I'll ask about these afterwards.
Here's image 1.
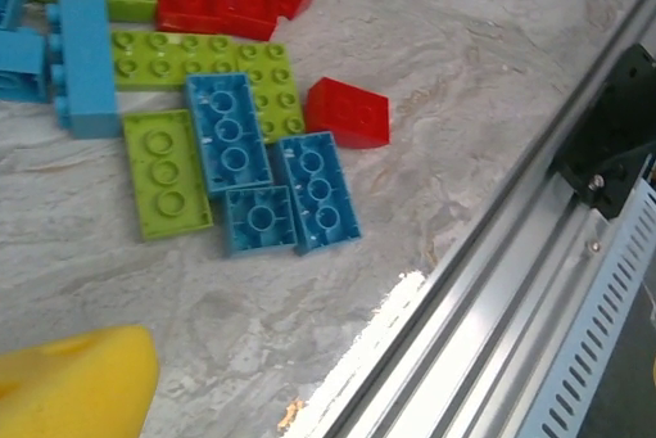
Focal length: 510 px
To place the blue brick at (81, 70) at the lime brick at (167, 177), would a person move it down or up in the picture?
Down.
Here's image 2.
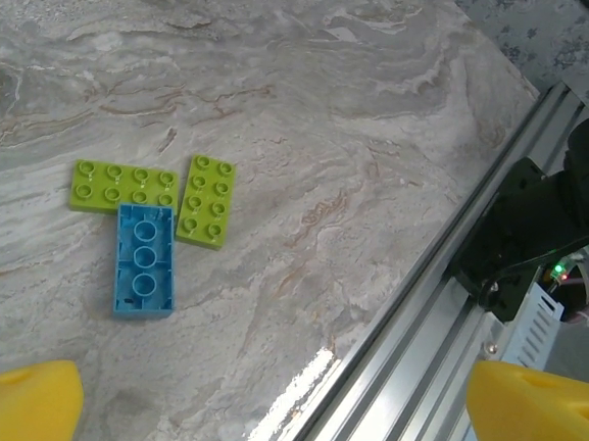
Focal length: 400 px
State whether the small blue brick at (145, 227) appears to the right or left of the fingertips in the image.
Left.
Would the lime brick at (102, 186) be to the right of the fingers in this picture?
No.
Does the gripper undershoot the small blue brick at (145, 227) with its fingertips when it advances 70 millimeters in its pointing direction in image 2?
Yes.
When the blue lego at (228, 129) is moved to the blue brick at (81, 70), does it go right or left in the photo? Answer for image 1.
Left.
